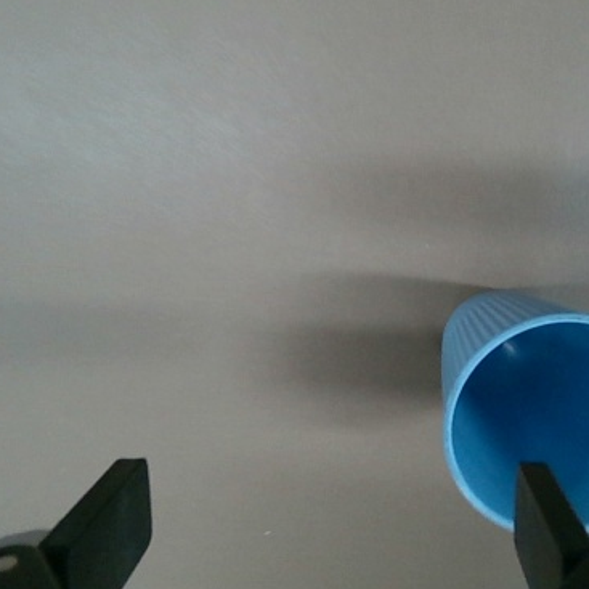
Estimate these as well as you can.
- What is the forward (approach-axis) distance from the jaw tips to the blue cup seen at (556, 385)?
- The blue cup seen at (556, 385) is 12.8 centimetres ahead.
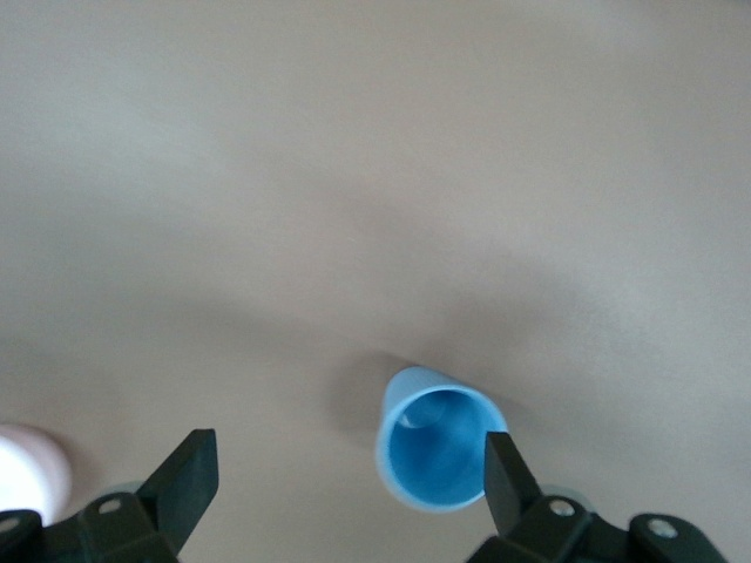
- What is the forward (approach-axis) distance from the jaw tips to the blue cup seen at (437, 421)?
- The blue cup seen at (437, 421) is 21.1 centimetres ahead.
